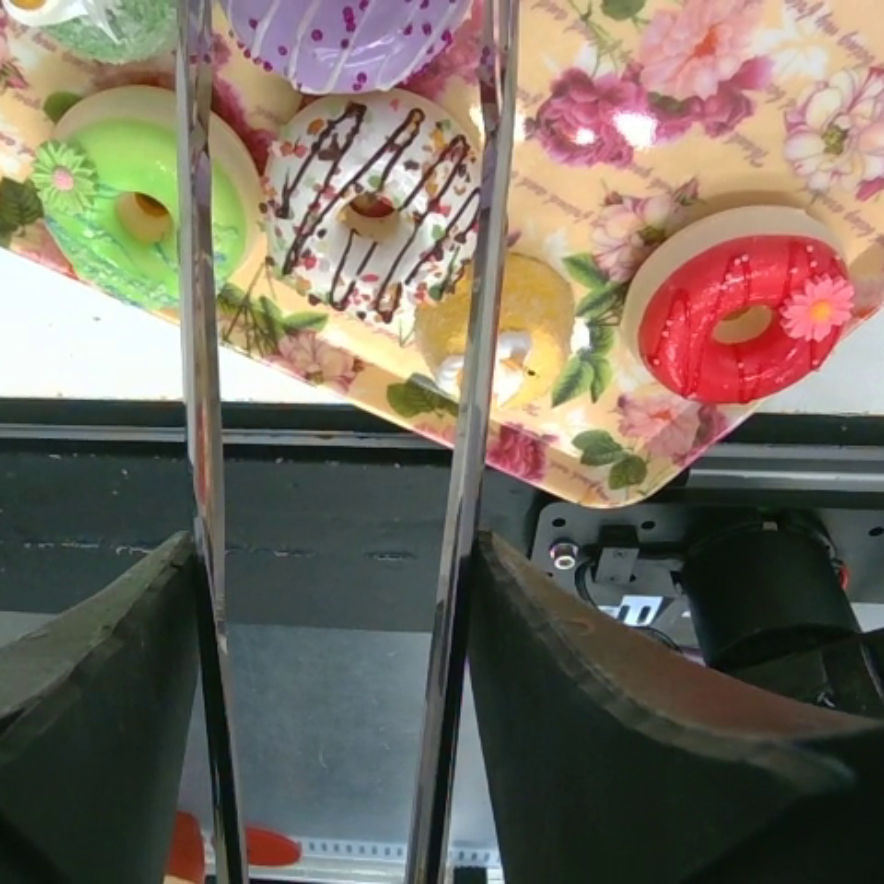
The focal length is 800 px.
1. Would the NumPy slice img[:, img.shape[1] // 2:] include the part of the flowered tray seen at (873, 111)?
yes
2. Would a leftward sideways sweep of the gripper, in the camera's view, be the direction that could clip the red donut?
no
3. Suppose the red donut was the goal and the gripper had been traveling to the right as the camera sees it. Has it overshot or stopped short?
stopped short
